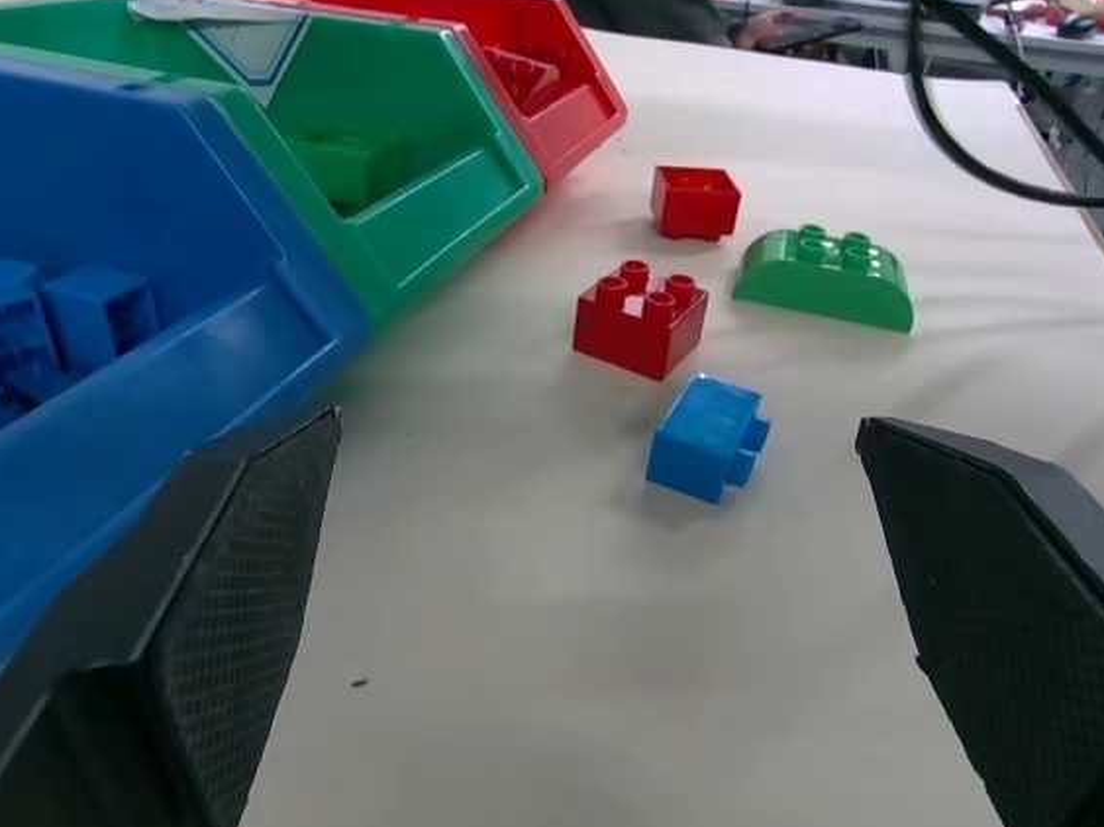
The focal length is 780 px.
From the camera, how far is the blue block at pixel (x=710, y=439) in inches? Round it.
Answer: 7
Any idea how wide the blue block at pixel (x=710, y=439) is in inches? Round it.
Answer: 1
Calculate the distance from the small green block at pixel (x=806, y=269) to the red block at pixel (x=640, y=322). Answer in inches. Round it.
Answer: 3
